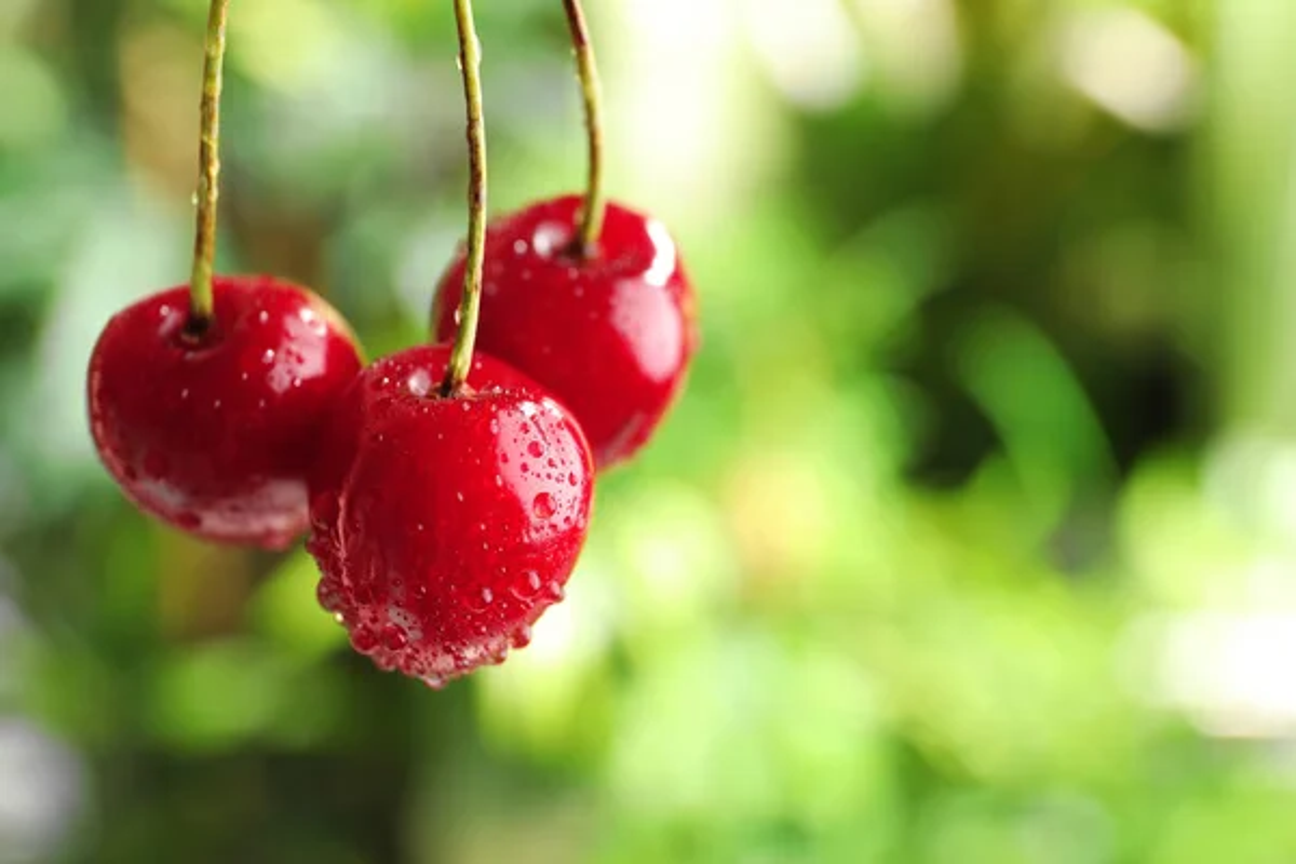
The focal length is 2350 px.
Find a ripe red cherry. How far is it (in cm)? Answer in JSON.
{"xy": [446, 515], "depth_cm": 17.1}
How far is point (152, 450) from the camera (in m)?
0.194
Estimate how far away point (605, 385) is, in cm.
19.7
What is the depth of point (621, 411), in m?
0.199
